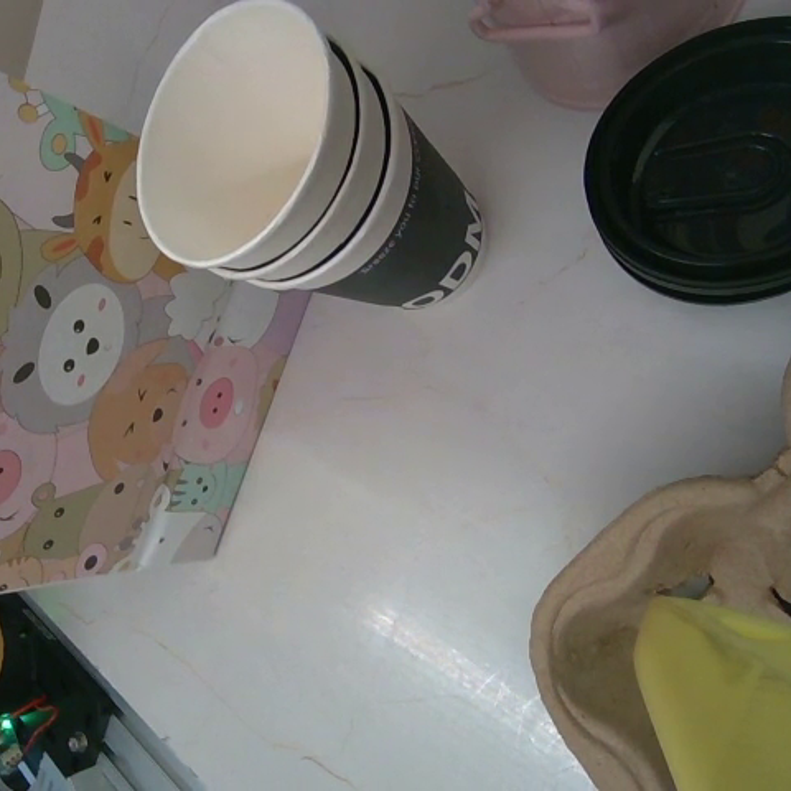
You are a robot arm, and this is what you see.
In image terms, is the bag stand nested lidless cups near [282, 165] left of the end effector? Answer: Yep.
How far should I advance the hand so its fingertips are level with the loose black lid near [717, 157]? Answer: Roughly 17.2 cm.
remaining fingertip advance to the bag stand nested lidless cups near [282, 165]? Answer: Around 20.6 cm to go.
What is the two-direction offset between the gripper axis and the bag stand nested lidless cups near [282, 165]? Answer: It's 1.4 cm to the left and 3.8 cm up in the gripper's frame.
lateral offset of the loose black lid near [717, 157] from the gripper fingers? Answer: I'd say 14.1 cm to the right.
